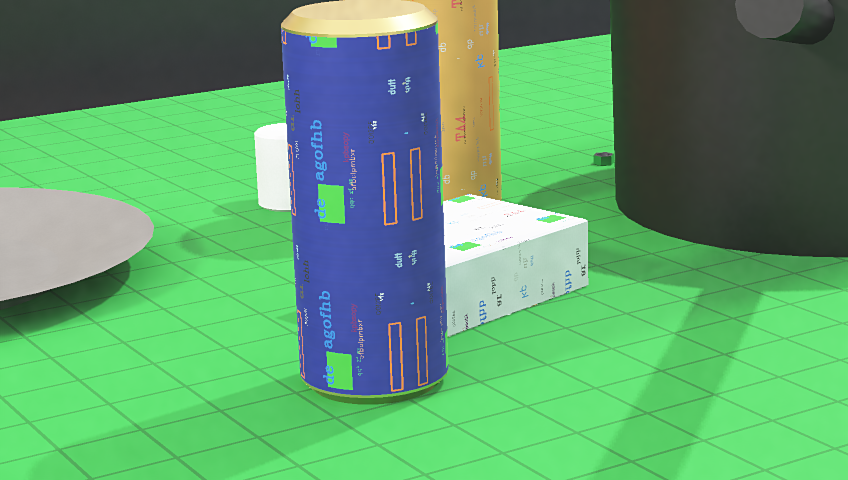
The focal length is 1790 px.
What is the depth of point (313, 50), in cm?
58.6
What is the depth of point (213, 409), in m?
0.621
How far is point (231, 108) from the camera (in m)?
1.112
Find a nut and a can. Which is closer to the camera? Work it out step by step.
Nut: at (603, 159), depth ≈ 93.7 cm
Can: at (366, 198), depth ≈ 59.6 cm
Compare the depths: 59.6 < 93.7
Closer: can
